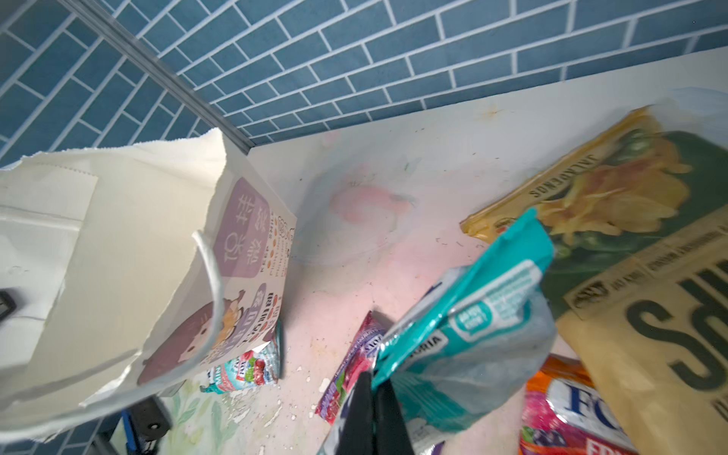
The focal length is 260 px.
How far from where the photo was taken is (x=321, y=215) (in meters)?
0.493

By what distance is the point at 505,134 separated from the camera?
37.7 centimetres

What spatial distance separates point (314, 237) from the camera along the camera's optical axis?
0.477 meters

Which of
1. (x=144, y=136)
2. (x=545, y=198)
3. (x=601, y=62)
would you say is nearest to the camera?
(x=545, y=198)

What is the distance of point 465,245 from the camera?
0.340 metres

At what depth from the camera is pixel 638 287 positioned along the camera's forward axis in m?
0.188

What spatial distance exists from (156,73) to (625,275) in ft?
2.880

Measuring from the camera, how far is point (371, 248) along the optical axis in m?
0.406

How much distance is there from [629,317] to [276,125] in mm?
737

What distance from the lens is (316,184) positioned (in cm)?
53.6

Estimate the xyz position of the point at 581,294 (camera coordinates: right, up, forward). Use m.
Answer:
(0.171, -0.042, 0.208)

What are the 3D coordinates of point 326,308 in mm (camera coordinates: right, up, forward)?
(-68, -102, 401)

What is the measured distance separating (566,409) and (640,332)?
8.3 centimetres

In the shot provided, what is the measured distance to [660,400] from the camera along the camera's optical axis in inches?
6.60

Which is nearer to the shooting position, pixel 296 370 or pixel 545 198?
pixel 545 198

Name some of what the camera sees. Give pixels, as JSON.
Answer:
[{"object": "dangling teal pouch", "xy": [472, 322]}]

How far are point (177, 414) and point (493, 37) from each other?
2.559ft

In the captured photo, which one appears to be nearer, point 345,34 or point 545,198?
point 545,198
